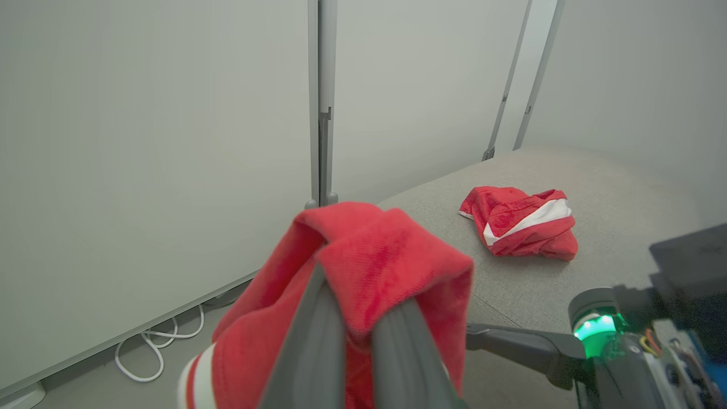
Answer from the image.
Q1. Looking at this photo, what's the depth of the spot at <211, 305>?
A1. 29.3 inches

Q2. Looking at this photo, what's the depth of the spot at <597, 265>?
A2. 16.4 inches

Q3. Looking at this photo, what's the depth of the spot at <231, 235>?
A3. 26.5 inches

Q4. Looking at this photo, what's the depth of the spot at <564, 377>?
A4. 5.4 inches

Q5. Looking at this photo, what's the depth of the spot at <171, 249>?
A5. 23.1 inches

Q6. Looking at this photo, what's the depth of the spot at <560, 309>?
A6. 14.0 inches

